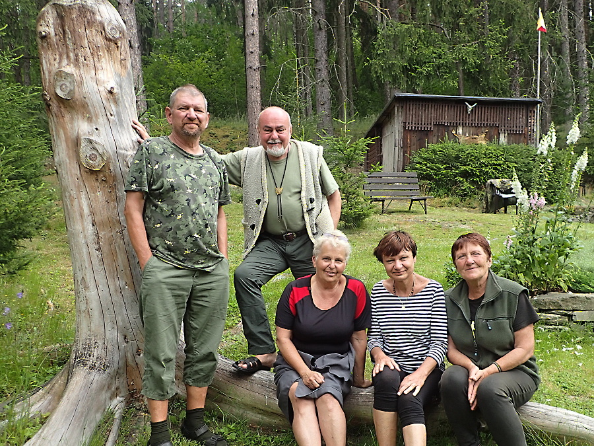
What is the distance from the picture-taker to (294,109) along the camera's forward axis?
1442 centimetres

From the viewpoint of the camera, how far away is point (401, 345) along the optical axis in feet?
9.92

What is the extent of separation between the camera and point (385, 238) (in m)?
3.06

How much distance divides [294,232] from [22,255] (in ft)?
9.91

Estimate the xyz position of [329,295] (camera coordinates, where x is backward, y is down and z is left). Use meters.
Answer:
(-3.13, 0.46, -0.21)

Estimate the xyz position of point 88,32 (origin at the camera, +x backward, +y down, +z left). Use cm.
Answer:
(-297, -115, 126)

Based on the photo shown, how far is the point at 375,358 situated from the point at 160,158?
5.67 feet

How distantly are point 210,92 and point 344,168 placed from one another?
938 inches

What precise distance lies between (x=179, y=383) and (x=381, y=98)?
104 ft

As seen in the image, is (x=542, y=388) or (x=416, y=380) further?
(x=542, y=388)

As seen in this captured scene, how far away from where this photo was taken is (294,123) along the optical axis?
47.0 ft

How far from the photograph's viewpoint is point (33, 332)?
4242 millimetres

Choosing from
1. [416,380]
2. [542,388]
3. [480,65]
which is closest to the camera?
[416,380]

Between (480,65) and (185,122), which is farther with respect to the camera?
(480,65)

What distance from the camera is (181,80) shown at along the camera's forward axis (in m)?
28.8

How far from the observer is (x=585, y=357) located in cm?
436

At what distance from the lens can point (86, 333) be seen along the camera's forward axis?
124 inches

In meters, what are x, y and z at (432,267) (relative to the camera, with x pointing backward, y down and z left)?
(-7.14, 0.64, -1.97)

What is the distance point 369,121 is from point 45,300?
91.6ft

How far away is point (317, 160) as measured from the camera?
3.79 m

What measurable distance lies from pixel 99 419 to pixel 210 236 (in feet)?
4.35

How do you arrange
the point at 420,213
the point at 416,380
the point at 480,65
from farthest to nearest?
the point at 480,65 > the point at 420,213 > the point at 416,380

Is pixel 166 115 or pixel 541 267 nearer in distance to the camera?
pixel 166 115
